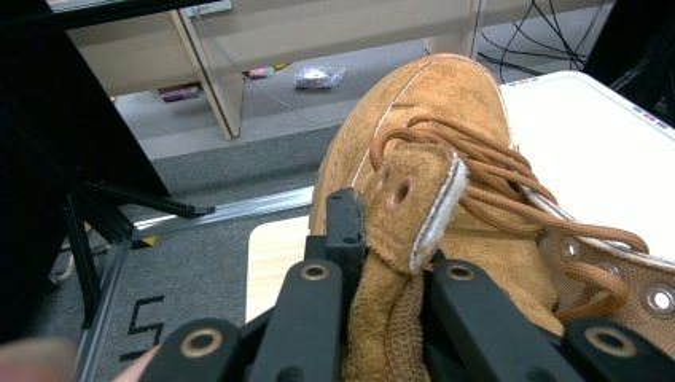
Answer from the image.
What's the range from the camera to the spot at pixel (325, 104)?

1.871 metres

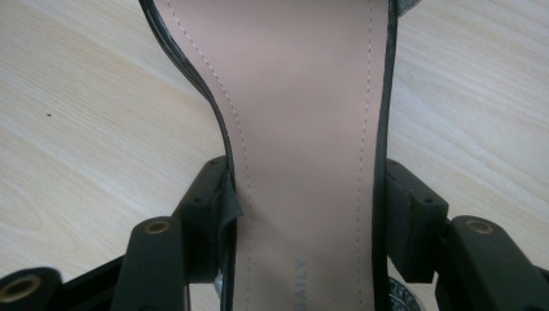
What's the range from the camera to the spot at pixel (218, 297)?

0.175 metres

